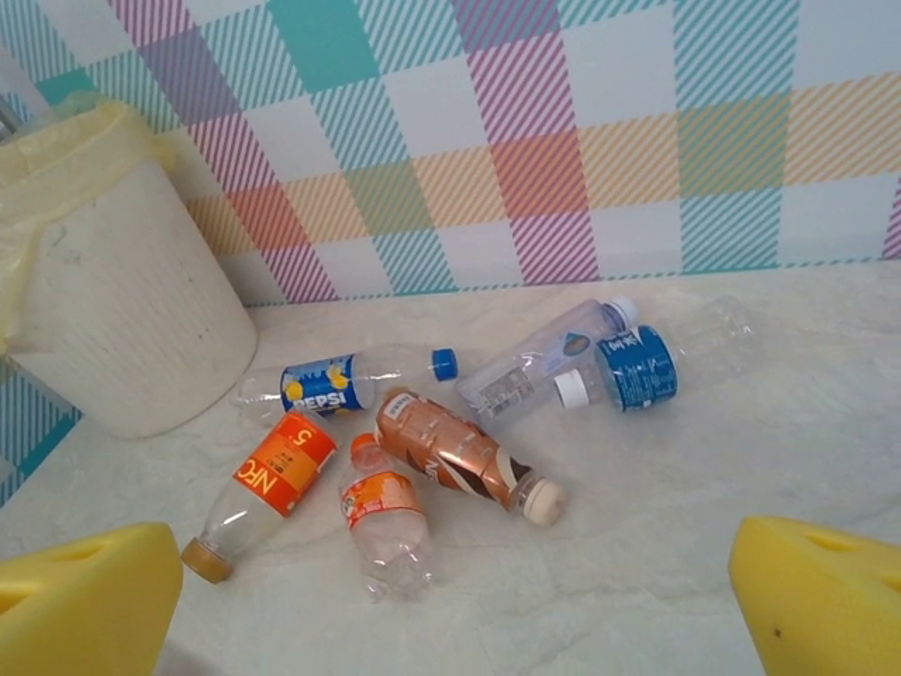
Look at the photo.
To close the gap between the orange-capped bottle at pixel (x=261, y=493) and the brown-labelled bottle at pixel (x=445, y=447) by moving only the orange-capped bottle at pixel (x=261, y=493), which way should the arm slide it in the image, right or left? right
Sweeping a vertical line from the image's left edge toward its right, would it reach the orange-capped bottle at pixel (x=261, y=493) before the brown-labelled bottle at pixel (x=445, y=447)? yes
